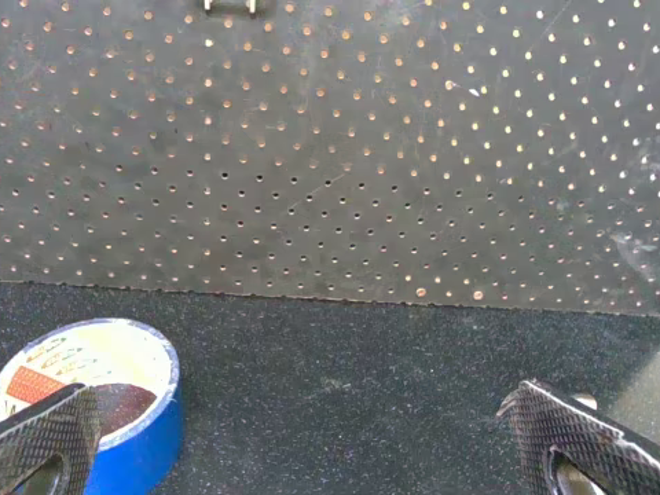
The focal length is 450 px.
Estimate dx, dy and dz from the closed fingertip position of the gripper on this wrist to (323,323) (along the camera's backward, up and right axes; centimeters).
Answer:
(-25.4, -2.8, 0.0)

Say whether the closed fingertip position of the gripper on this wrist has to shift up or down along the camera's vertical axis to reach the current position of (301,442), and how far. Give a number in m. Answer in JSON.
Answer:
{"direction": "down", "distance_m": 0.082}

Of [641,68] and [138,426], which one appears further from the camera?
[641,68]

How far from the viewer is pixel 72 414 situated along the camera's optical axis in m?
0.087

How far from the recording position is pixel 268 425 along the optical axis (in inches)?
10.53

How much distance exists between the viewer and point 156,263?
1.168ft

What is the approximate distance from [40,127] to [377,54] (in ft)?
0.775

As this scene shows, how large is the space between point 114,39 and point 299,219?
6.73 inches

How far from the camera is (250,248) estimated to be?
35.3 centimetres

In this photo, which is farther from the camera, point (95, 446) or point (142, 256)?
point (142, 256)

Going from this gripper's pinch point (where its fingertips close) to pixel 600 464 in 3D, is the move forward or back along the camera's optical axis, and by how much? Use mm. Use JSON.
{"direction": "back", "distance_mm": 24}

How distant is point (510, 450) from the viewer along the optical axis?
275 mm

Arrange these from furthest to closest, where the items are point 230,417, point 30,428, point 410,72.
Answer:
point 410,72 > point 230,417 > point 30,428

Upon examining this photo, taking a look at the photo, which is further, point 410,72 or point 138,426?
point 410,72

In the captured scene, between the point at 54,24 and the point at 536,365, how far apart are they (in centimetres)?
40.6

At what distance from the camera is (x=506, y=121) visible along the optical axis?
0.315 m

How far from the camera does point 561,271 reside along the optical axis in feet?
1.234

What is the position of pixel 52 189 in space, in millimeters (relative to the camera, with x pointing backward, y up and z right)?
(-324, 44, -207)

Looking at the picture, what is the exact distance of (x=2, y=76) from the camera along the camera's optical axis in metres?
0.290

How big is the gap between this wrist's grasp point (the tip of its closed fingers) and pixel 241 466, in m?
0.173

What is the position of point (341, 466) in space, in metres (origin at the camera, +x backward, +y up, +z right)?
(-0.250, -0.123, 0.006)

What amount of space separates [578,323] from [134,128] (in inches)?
15.20

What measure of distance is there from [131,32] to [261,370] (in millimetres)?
236

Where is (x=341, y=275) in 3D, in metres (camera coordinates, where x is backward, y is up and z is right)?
(-0.368, -0.023, 0.009)

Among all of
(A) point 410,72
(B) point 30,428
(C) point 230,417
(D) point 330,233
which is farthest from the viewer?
(D) point 330,233

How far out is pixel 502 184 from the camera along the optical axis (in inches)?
13.28

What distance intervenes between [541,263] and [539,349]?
0.226ft
